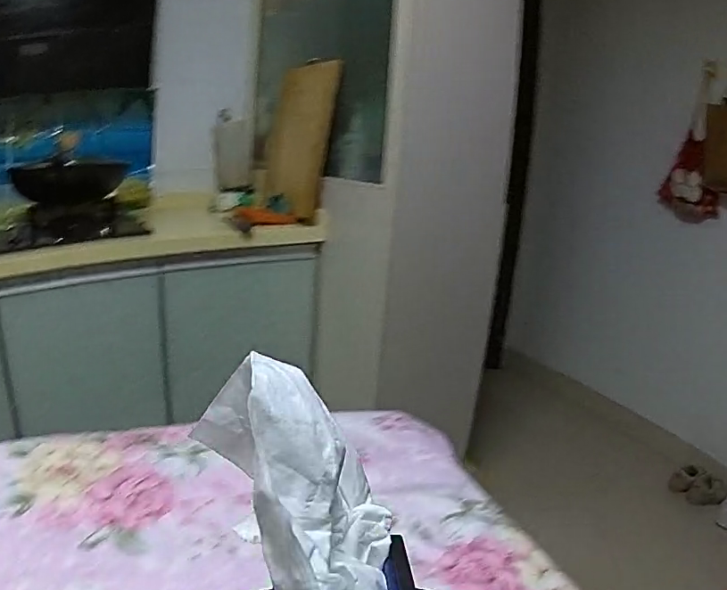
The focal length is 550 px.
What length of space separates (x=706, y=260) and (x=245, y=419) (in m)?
2.16

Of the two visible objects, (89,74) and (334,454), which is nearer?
(334,454)

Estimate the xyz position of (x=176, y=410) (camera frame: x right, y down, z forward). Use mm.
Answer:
(-443, 262, 1228)

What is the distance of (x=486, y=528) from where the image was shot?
42.1 centimetres

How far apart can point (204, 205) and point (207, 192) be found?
0.224 ft

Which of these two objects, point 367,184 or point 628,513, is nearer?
point 367,184

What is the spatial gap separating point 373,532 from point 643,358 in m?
2.29

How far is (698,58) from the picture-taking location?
1.71 metres

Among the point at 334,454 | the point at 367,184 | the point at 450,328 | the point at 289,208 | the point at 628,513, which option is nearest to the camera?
the point at 334,454

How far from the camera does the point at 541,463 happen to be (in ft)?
5.95

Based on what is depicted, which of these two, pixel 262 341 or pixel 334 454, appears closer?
pixel 334 454

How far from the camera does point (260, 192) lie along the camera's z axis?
1.60 meters

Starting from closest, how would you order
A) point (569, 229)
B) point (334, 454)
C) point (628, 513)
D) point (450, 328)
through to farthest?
point (334, 454), point (450, 328), point (628, 513), point (569, 229)

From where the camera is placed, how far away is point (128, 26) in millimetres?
1320

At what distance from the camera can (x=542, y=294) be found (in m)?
2.51

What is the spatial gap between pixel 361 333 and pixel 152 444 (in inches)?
29.54

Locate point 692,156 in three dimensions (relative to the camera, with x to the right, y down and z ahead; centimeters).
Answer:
(120.5, -58.2, 174.7)

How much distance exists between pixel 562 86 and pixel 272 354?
6.046ft

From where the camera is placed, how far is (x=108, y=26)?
1.29 m

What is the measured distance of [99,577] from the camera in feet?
1.05

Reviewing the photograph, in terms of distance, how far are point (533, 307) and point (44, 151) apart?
2.15 meters

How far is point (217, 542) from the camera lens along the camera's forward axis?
14.82 inches

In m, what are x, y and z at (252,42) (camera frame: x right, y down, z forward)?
(-0.337, -0.840, 1.636)
